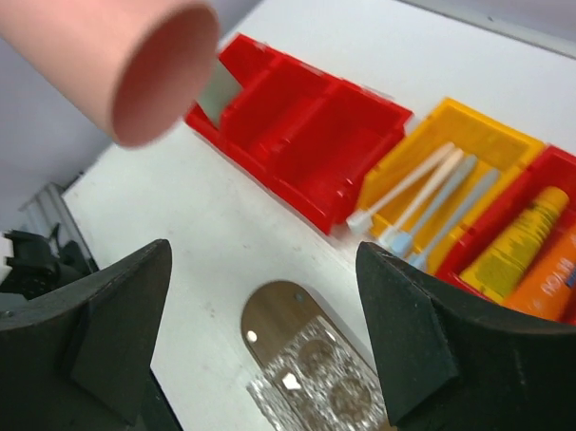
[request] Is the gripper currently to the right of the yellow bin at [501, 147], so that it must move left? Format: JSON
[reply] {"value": false}
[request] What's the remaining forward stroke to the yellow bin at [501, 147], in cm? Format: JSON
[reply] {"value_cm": 23.9}
